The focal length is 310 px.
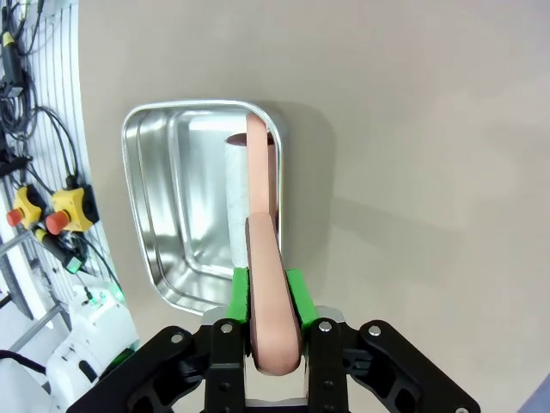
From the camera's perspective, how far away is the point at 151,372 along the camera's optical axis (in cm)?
8.3

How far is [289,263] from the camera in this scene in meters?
0.287

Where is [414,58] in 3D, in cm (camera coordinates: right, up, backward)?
(9.7, 10.8, -18.7)

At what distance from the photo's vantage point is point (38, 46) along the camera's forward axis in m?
0.440

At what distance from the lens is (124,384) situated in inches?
2.99

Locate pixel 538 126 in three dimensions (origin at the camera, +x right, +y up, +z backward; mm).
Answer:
(201, 66, -173)

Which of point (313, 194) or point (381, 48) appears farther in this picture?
point (313, 194)

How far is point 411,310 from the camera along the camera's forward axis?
270 millimetres

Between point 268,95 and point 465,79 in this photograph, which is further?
point 268,95

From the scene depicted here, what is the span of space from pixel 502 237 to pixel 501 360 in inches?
6.66

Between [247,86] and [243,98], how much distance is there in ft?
0.034

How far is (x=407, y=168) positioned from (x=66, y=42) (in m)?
0.594

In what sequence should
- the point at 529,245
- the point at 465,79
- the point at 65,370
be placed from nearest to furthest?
the point at 465,79 < the point at 529,245 < the point at 65,370

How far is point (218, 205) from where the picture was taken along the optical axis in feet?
0.932

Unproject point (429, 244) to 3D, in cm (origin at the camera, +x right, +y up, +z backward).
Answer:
(12.8, -2.8, -24.0)

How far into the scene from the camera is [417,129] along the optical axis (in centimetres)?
20.8

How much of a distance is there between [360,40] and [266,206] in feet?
0.442

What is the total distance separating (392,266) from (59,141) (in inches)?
24.12

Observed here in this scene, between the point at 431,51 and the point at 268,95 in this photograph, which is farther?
the point at 268,95

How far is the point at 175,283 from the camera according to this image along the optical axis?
0.291 metres

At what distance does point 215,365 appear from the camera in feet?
0.283

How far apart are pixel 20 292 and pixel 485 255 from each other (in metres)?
1.239

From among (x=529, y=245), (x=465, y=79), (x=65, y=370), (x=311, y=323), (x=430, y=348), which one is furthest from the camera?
(x=65, y=370)
